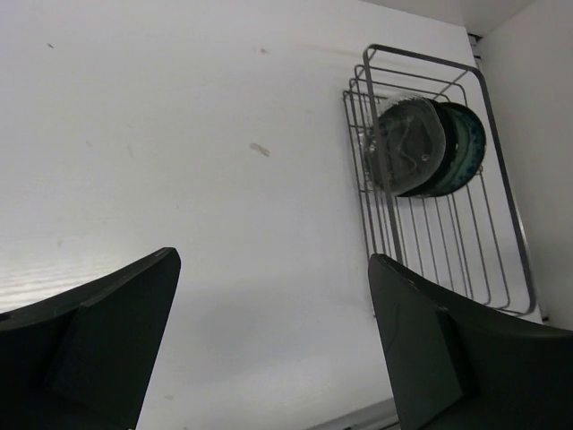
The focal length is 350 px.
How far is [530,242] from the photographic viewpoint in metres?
0.77

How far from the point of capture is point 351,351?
506 mm

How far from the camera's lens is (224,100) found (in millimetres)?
504

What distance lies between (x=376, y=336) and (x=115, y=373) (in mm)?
487

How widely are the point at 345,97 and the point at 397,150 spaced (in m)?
0.14

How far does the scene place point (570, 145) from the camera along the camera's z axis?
69.6 cm

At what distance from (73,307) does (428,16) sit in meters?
0.87

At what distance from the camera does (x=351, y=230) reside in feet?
1.80

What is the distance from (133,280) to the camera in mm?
108

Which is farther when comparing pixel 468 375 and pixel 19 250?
pixel 19 250

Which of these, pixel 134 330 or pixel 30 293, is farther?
pixel 30 293

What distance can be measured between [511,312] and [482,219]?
0.18 m

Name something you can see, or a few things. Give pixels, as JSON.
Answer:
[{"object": "rack", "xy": [504, 184]}]

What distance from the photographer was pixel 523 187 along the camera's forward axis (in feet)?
2.56

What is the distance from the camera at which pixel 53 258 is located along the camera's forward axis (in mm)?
378

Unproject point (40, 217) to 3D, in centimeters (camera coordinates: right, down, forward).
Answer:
(-26.9, -0.1, 38.1)

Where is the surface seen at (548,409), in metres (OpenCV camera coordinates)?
(0.039, 0.029, 0.052)

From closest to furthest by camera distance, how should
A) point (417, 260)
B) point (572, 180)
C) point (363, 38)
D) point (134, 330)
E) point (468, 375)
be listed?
1. point (468, 375)
2. point (134, 330)
3. point (417, 260)
4. point (363, 38)
5. point (572, 180)
